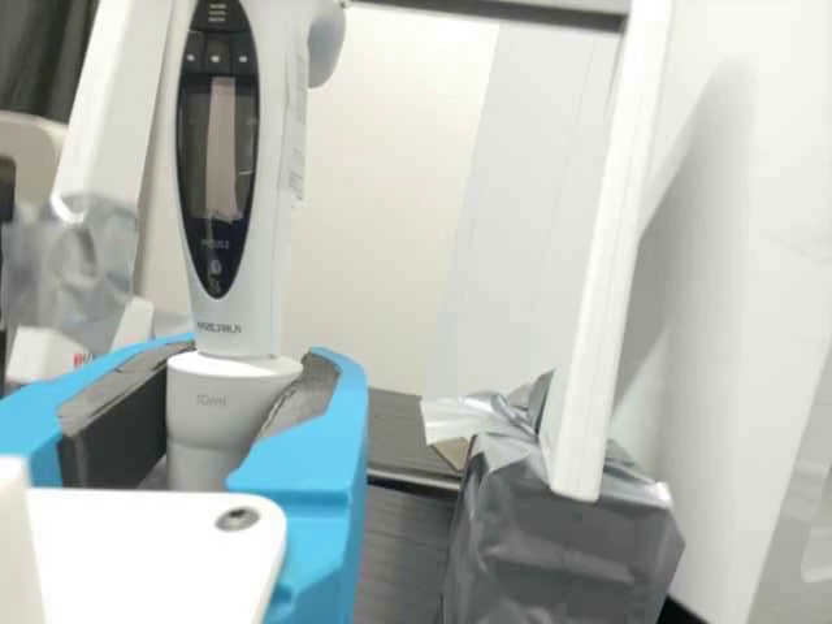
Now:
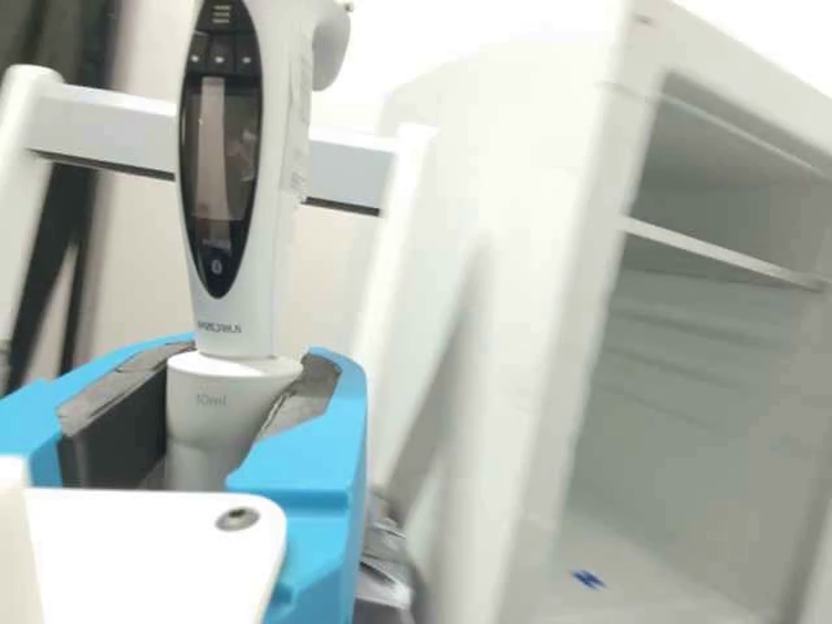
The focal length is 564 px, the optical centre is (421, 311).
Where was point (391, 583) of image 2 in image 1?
[649, 484]
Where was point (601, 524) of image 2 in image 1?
hidden
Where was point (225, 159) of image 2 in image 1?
moved
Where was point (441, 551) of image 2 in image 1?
[682, 450]
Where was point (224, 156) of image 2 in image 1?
moved
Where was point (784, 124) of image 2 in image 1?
out of view
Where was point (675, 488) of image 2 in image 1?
out of view
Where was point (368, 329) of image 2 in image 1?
[626, 161]
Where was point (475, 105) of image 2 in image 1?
out of view
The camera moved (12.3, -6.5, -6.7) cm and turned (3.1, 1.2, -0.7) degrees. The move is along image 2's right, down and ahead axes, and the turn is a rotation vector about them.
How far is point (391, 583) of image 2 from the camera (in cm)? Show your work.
In image 1: (649, 484)
Lens distortion: small
Corrected for the turn = (649, 484) rotated by (-3.1, -1.2, 0.7) degrees = (637, 519)
Disparity in x = 637 - 391 = 246 px
Pixels from centre = 637 - 421 = 216 px
Depth = (focal length * move right - pixels from centre * move ahead) / disparity = (564 * 12.3 - 216 * (-6.7)) / 246 = (6937.2 - (-1447.2)) / 246 = 8384.4 / 246 = 34.1 cm
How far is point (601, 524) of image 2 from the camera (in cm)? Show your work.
In image 1: hidden, so can't triangulate
Estimated depth: about 60.8 cm
